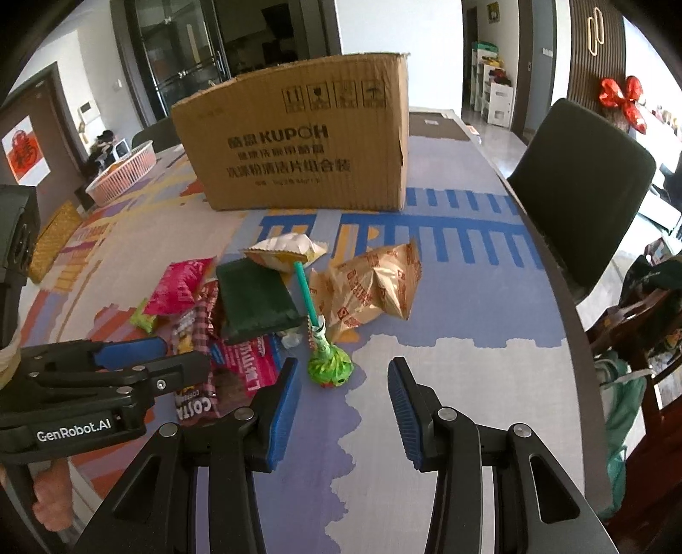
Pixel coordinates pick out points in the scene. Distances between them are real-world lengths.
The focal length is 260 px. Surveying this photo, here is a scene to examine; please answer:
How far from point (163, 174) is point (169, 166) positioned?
0.04 m

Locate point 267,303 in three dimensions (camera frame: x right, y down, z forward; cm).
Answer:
(-5.1, 0.6, 16.7)

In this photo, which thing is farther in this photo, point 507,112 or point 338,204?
point 507,112

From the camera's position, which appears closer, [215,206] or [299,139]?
[299,139]

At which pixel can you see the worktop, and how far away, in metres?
(515,380), 0.137 metres

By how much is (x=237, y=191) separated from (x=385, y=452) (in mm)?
279

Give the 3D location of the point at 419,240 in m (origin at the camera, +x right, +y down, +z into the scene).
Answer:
(0.065, -0.046, 0.220)

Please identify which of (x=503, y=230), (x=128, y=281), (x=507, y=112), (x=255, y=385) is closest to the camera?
(x=255, y=385)

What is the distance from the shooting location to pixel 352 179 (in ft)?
0.73

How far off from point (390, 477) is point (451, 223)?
216 millimetres

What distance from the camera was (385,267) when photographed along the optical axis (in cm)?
15.2

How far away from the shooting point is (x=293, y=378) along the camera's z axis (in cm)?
10.2

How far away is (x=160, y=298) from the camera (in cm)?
18.4

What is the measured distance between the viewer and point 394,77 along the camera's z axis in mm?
136

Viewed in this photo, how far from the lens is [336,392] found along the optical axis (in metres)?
0.15

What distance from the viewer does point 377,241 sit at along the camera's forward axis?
0.22 metres

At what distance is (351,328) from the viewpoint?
176 millimetres

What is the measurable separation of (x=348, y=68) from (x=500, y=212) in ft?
0.67
